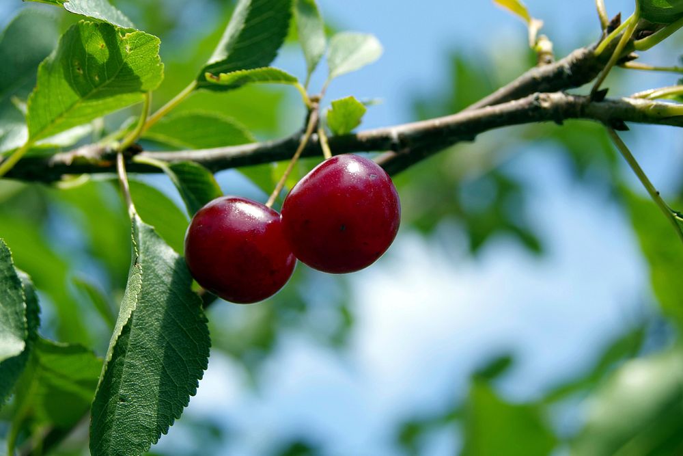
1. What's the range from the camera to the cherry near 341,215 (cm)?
18.3
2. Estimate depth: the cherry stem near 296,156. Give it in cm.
20.4
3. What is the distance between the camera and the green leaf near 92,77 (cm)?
19.4
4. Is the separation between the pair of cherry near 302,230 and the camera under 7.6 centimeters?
No
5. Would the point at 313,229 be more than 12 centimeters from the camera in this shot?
Yes
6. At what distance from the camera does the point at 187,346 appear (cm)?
18.0
